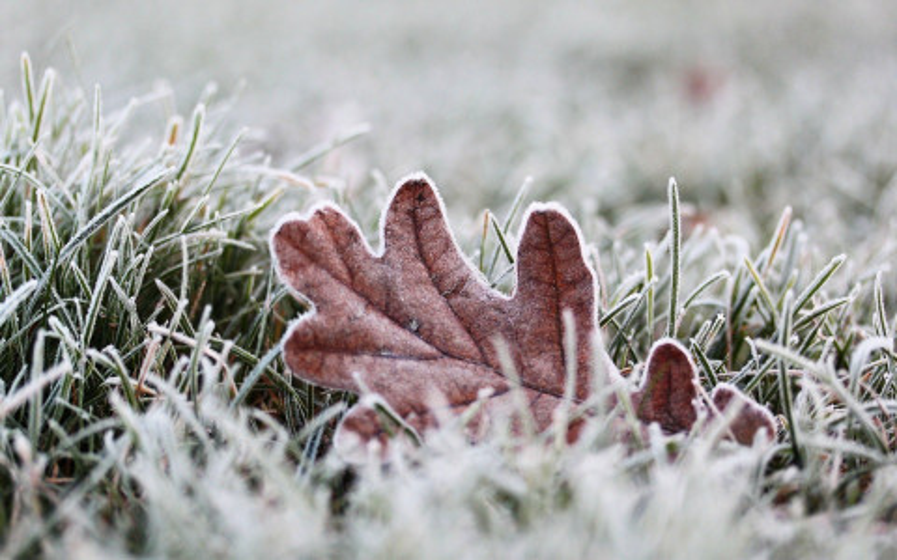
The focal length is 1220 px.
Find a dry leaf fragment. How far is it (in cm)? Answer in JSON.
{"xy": [447, 318], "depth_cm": 24.8}
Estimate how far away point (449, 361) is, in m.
0.245
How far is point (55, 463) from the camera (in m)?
0.231
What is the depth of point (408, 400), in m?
0.236
